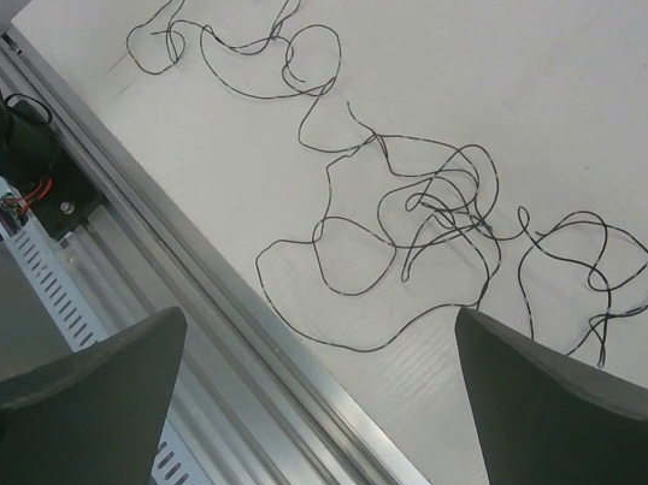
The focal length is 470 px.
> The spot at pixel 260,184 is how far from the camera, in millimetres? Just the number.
449
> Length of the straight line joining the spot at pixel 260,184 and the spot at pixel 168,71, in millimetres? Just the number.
193
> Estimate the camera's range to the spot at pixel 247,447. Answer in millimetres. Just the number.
372
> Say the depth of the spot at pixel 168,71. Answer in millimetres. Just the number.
528
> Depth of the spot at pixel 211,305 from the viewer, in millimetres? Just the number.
424
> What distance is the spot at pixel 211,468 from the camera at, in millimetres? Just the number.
373
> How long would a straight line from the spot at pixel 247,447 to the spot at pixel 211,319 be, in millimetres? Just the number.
114
